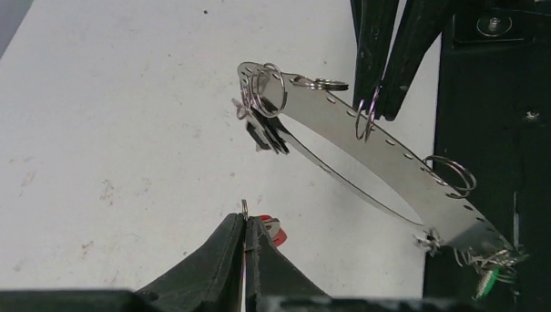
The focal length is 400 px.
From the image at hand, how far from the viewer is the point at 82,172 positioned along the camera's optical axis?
485 millimetres

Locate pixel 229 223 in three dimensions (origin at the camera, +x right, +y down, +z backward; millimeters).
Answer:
(-15, 22, -129)

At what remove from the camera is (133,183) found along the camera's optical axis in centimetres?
45.2

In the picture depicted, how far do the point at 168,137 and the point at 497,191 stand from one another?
0.345m

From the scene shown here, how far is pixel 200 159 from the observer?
1.440ft

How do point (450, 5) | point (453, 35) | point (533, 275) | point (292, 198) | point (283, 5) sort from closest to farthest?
point (450, 5) → point (533, 275) → point (292, 198) → point (453, 35) → point (283, 5)

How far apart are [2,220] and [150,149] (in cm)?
22.5

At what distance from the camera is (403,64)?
0.143 meters

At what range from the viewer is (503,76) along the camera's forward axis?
0.376 metres

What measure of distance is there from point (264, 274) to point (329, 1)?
1.520 ft

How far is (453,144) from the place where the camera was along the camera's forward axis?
1.179 ft

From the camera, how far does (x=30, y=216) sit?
0.478 m

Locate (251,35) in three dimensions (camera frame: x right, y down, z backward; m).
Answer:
(-0.031, -0.152, -0.507)

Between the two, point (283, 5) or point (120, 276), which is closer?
point (120, 276)

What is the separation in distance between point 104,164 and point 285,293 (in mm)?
457

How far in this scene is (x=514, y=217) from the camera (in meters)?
0.315

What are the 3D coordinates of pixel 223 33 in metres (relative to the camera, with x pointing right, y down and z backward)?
(-0.069, -0.160, -0.525)

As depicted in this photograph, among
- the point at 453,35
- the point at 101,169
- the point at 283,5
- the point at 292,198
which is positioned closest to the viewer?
the point at 292,198

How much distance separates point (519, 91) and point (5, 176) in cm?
62.2

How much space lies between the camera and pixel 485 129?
0.357 meters

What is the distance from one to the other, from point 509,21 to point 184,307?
439 mm
